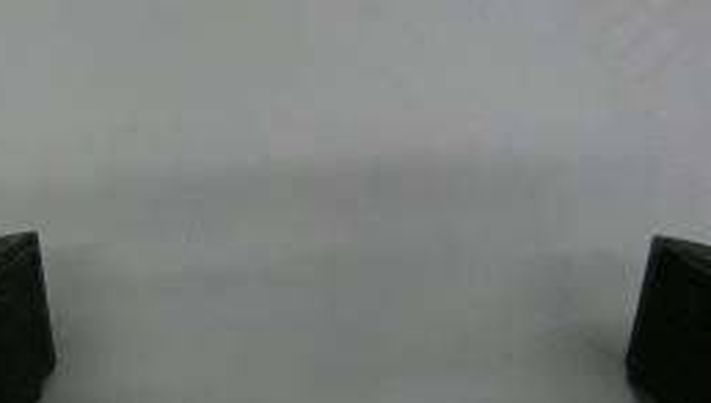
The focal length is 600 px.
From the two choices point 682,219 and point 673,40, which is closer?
point 682,219

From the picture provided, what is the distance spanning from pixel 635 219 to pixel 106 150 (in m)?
0.106

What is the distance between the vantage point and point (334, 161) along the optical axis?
0.123m

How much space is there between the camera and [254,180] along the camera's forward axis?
0.393 feet

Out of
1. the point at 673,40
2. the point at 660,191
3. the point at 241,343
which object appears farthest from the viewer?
the point at 673,40

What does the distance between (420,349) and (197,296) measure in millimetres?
42

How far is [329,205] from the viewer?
119mm

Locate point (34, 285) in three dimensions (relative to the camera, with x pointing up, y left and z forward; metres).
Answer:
(-0.012, 0.045, 0.079)

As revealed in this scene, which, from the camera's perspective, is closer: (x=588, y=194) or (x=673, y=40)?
(x=588, y=194)

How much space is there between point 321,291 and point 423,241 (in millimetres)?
22

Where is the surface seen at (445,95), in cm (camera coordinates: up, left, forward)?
(2.3, -1.9, 13.3)

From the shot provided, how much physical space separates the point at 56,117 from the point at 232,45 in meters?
0.042

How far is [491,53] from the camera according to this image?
140mm

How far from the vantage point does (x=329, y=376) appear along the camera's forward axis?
4.08 inches

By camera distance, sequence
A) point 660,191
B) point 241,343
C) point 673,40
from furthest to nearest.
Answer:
point 673,40
point 660,191
point 241,343

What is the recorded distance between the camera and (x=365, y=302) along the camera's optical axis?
11.1 centimetres

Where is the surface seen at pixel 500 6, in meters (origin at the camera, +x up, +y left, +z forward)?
(0.045, -0.033, 0.146)

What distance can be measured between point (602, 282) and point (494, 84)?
0.047 metres

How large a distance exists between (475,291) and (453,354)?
1.3 centimetres

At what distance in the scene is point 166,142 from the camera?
0.122m

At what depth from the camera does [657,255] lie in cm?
8.3

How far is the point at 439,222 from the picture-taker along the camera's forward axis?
0.119m

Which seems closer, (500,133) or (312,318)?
(312,318)
